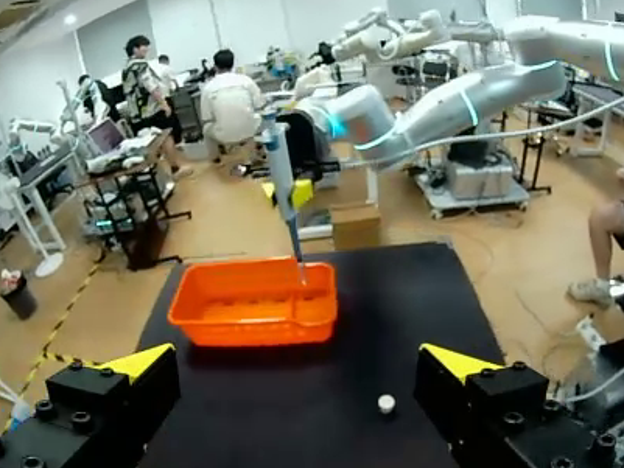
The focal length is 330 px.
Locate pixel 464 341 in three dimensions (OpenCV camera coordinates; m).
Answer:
(0.269, 0.188, 0.517)

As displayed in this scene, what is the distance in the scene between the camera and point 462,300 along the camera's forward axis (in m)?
0.59

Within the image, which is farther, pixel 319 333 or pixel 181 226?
pixel 181 226

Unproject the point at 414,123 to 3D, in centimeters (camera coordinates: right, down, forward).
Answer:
(19.9, -21.0, 58.9)

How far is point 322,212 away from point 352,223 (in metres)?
0.52

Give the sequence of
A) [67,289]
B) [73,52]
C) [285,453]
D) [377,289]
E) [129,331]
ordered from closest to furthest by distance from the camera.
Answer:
[285,453]
[377,289]
[129,331]
[67,289]
[73,52]

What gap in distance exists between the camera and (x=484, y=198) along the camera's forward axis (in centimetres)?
201.2

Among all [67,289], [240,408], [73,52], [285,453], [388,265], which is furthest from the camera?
[73,52]

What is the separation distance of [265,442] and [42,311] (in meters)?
2.38

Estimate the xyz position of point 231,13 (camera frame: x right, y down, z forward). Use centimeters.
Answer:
(-115.6, -327.4, 399.1)

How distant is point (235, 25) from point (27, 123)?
3453 millimetres

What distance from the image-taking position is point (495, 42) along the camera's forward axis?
1.53m

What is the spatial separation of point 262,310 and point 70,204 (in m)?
3.99

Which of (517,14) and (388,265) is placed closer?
(388,265)

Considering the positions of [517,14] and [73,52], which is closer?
[517,14]

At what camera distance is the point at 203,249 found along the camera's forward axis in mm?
2195

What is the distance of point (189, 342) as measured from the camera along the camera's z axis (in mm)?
590

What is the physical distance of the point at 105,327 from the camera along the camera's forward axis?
166.3cm

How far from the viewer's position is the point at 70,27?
357.8cm

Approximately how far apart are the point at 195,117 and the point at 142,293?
3.38m

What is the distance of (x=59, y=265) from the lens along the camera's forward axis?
89.10 inches

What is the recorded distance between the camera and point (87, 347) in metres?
1.53

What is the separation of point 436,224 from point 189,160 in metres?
2.96
